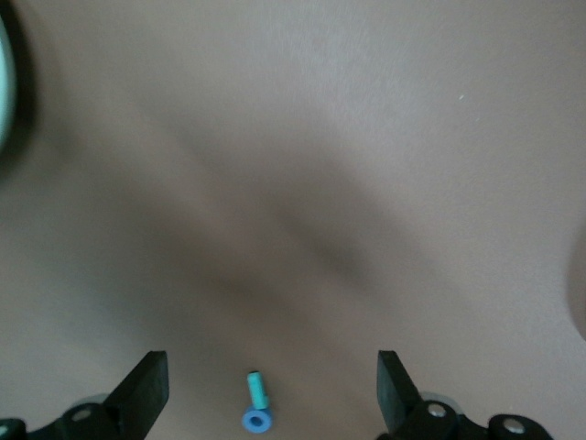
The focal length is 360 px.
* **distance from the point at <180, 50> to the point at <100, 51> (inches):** 2.2
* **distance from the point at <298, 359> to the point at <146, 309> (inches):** 5.2
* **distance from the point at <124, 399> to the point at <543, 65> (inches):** 11.3
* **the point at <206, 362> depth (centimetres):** 30.4
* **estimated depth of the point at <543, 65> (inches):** 8.8
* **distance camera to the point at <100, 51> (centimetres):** 23.8
